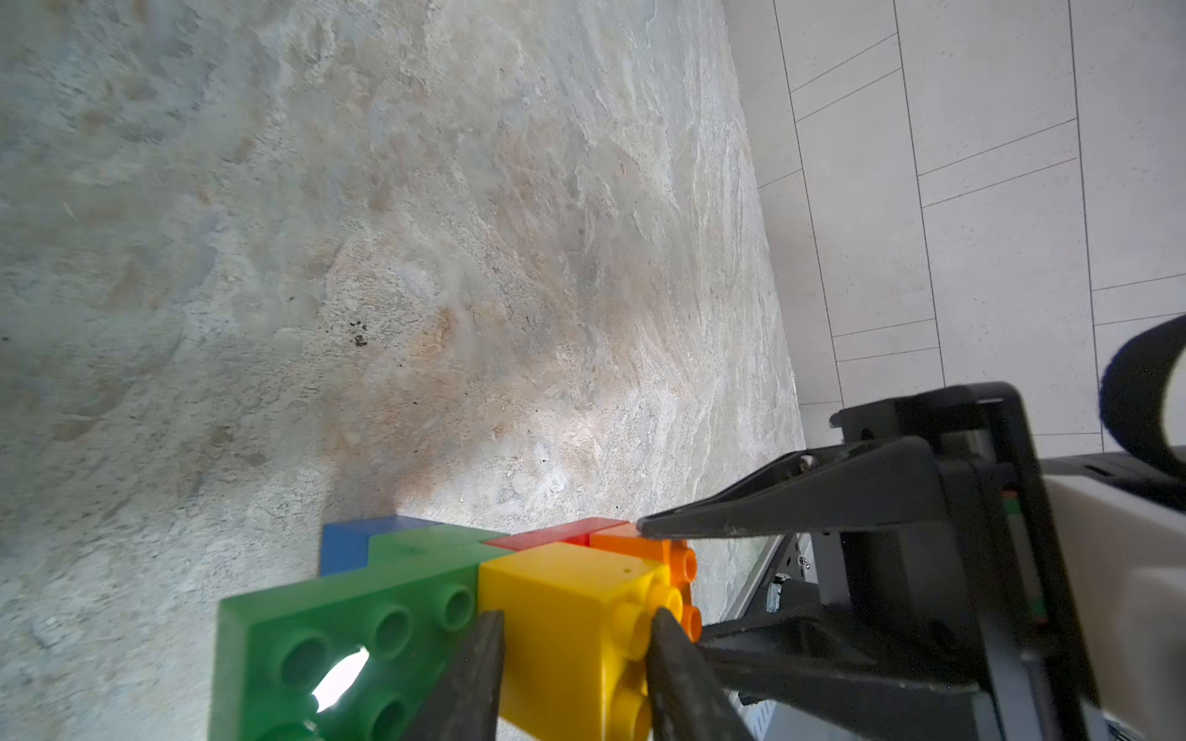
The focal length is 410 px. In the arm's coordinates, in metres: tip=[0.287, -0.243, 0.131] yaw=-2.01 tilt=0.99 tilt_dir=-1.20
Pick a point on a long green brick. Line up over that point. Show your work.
Long green brick: pixel (341, 635)
Spot straight below the gripper: (575, 623)
Offset right in the image ≈ -0.045 m
Offset up in the image ≈ 0.006 m (as if seen from straight overhead; perspective puts the point's pixel below the landing spot)
Image right, in the arm's axes = (cos(yaw), sin(yaw)) = (cos(-2.01), sin(-2.01)) = (-0.425, -0.905)
Image up, in the arm's axes = (-sin(yaw), cos(yaw)) = (0.905, -0.425)
Move = offset right × image right + offset up × image up = -0.045 × (-0.425, -0.905) + 0.006 × (0.905, -0.425) = (0.025, 0.038) m
Target = tip + move = (0.287, -0.243) + (0.025, 0.038) = (0.312, -0.205) m
Length of the move = √(0.025² + 0.038²) = 0.045 m
Already lined up (within 0.02 m)? 0.045 ≥ 0.02, so no
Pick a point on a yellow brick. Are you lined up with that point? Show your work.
Yellow brick: pixel (564, 597)
Spot straight below the gripper: (575, 623)
Offset right in the image ≈ -0.014 m
Offset up in the image ≈ 0.010 m
Image right, in the arm's axes = (cos(yaw), sin(yaw)) = (cos(-2.01), sin(-2.01)) = (-0.425, -0.905)
Image up, in the arm's axes = (-sin(yaw), cos(yaw)) = (0.905, -0.425)
Move = offset right × image right + offset up × image up = -0.014 × (-0.425, -0.905) + 0.010 × (0.905, -0.425) = (0.015, 0.008) m
Target = tip + move = (0.287, -0.243) + (0.015, 0.008) = (0.302, -0.235) m
Length of the move = √(0.015² + 0.008²) = 0.017 m
Lined up (within 0.02 m)? 0.017 < 0.02, so yes
